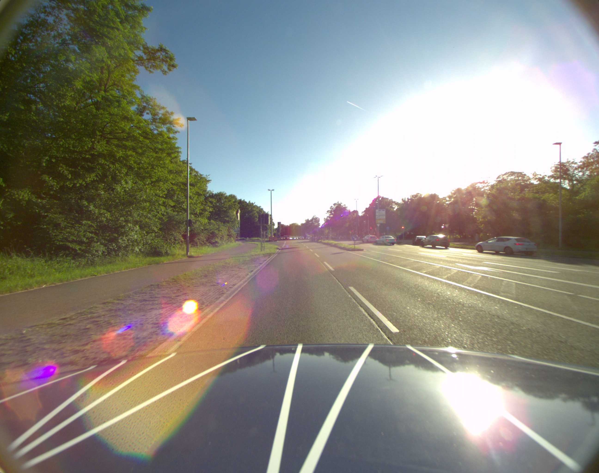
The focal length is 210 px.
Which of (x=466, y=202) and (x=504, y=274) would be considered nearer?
(x=504, y=274)

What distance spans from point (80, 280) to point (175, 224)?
768 cm

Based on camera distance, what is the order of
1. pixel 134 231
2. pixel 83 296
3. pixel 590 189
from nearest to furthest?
1. pixel 83 296
2. pixel 134 231
3. pixel 590 189

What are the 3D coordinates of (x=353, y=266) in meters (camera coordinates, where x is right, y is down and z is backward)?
(2.63, 1.40, -10.52)

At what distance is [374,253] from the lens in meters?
16.7

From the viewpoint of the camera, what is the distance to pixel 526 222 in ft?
89.7

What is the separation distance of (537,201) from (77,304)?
41.5 metres

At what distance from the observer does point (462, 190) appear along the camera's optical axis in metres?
70.2

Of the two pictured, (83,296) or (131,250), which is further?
(131,250)

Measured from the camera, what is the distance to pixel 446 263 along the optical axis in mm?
10905

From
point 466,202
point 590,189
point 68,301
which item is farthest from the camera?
point 466,202

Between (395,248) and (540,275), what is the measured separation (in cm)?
1586

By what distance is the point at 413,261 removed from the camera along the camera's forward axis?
12.0 m

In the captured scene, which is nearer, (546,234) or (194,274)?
(194,274)

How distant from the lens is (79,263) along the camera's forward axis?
8888 mm

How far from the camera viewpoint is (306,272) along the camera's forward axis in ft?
30.9

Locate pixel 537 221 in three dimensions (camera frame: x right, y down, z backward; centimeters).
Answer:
(3044, -227, -2707)

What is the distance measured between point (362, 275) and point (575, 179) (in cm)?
4033

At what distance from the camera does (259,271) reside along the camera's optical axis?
33.4 feet

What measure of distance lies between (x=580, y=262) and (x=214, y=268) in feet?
65.9

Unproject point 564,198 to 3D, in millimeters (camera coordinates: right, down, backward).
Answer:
(30105, -4588, -23984)

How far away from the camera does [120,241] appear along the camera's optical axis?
34.5 feet

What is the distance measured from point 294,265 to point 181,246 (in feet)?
38.4
